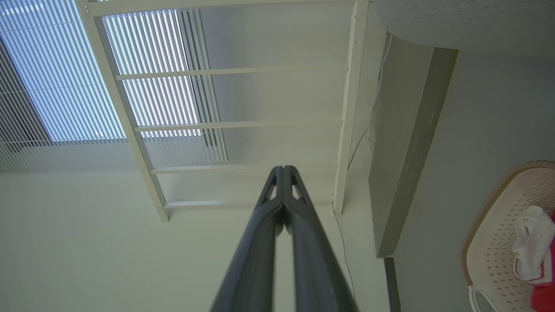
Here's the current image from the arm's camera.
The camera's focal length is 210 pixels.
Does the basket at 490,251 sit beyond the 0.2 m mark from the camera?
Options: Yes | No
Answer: Yes
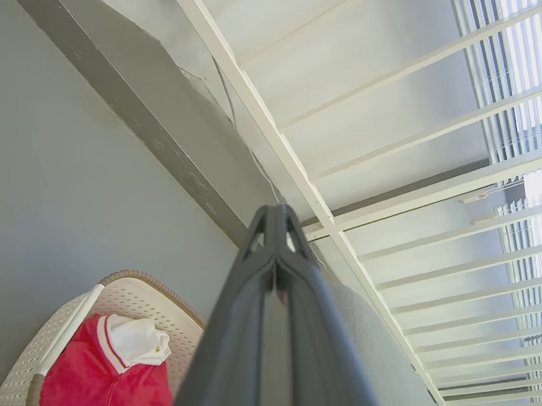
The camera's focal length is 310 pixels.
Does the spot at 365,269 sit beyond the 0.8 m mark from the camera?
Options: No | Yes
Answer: Yes
